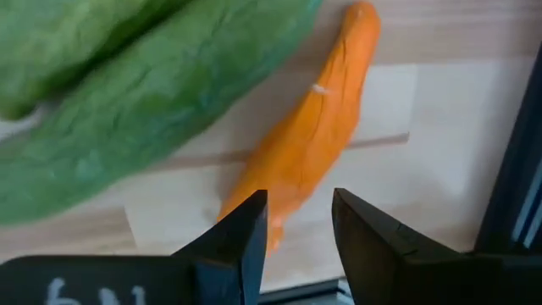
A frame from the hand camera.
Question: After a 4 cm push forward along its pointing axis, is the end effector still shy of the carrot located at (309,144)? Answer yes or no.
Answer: no

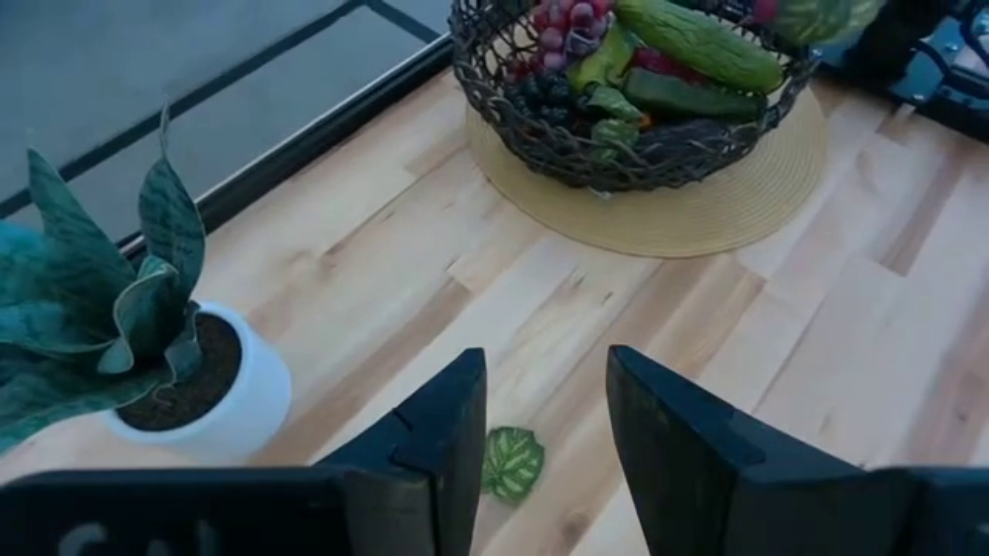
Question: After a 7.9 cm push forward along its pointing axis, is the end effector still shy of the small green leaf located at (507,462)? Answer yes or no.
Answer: yes

